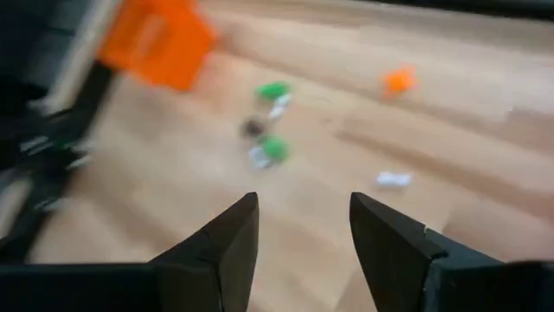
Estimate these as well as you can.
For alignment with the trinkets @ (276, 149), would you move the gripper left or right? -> left
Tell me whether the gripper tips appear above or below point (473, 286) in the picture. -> above
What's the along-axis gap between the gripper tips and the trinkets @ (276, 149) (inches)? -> approx. 7.2 inches
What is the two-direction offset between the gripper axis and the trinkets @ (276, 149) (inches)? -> 0.7 inches to the left, 1.6 inches down
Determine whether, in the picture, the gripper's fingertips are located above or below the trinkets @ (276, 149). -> below
